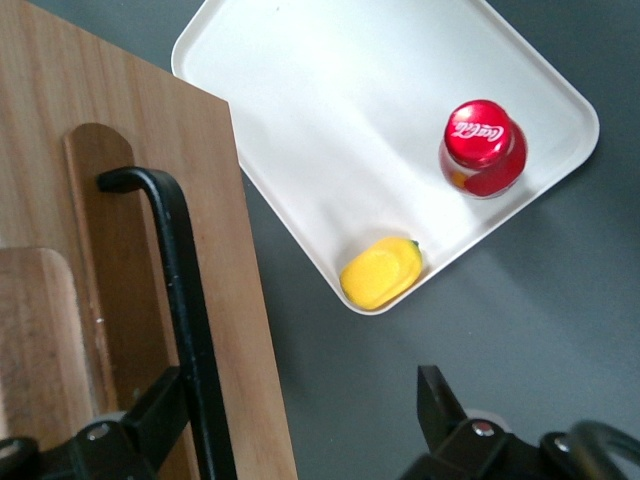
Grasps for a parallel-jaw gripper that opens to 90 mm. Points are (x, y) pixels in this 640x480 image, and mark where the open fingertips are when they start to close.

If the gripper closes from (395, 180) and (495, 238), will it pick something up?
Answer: No

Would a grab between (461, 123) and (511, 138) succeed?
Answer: No

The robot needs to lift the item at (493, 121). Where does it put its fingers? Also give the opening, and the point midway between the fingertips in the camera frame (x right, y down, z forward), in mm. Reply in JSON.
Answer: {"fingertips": [[427, 154], [533, 153]], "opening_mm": 68, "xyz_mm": [106, -60, 264]}

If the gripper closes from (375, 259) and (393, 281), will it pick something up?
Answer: No

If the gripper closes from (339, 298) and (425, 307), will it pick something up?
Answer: No

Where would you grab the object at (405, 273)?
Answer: [[364, 239], [407, 300]]

